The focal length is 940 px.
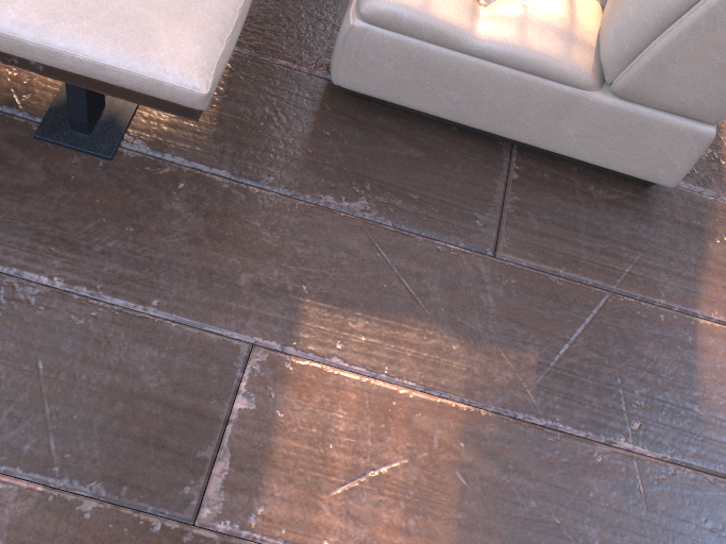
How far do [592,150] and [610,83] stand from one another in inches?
7.2

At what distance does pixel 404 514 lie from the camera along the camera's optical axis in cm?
157

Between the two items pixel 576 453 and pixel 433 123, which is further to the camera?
pixel 433 123

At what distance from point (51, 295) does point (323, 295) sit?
0.47 meters

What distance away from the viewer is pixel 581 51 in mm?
1768

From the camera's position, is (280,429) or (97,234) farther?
(97,234)

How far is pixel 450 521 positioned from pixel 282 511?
0.28 metres

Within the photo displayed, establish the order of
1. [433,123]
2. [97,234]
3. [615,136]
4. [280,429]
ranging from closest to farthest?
[280,429]
[97,234]
[615,136]
[433,123]

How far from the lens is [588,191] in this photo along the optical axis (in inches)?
78.0

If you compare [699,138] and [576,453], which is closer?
[576,453]

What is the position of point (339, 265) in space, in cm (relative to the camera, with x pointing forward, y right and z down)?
(178, -4, -1)

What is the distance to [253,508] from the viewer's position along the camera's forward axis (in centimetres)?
153

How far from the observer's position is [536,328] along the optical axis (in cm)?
179

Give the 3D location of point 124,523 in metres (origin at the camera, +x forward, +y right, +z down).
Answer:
(1.48, -0.36, 0.38)

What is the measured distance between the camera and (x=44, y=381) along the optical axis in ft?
5.14

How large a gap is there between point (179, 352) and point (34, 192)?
0.41 m

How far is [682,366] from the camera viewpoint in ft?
5.94

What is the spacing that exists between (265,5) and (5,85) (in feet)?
1.90

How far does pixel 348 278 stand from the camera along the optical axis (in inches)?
69.6

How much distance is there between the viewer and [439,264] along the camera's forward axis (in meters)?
1.82

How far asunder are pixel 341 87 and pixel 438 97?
226 mm

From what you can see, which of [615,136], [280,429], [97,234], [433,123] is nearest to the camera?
[280,429]

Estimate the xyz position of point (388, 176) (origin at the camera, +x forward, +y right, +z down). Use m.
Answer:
(1.90, 0.05, -0.19)
